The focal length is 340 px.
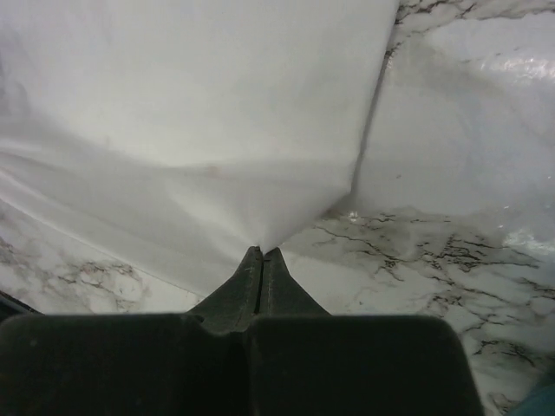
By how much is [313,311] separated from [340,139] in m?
0.119

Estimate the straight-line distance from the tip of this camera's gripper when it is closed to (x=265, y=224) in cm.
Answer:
6.7

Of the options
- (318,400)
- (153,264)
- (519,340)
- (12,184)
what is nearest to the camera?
(318,400)

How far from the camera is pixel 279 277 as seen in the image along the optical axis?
4.11 inches

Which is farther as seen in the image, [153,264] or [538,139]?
[153,264]

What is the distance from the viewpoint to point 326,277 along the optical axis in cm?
20.9

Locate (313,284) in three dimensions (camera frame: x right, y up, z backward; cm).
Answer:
(2.1, -4.7, -21.4)

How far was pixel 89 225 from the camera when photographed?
0.296 m

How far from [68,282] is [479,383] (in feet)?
1.217

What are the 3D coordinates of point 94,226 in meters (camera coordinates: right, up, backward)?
(-0.162, -0.015, -0.294)

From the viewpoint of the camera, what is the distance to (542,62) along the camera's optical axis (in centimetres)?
13.6

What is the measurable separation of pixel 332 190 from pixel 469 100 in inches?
3.07

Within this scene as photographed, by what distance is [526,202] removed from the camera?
0.151 m

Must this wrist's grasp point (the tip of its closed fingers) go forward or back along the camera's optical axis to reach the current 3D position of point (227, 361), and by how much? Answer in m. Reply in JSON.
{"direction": "back", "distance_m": 0.099}

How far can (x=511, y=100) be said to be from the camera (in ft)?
0.472

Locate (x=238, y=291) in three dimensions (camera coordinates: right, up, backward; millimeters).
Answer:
(-12, -23, -94)

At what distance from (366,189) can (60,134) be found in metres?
0.260

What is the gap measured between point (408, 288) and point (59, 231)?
323 mm

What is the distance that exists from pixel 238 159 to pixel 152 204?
8.8 centimetres

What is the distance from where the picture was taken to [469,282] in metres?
0.172

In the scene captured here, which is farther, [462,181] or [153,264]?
[153,264]

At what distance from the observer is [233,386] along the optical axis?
59 millimetres

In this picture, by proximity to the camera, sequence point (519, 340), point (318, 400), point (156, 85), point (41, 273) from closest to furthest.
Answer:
1. point (318, 400)
2. point (519, 340)
3. point (156, 85)
4. point (41, 273)

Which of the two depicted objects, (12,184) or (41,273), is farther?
(41,273)

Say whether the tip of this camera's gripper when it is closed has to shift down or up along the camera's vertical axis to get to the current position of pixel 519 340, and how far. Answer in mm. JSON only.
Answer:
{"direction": "down", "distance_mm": 46}

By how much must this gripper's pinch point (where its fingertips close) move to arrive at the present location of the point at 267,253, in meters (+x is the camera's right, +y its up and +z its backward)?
(0.001, 0.003, 0.016)

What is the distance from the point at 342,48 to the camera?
0.168m
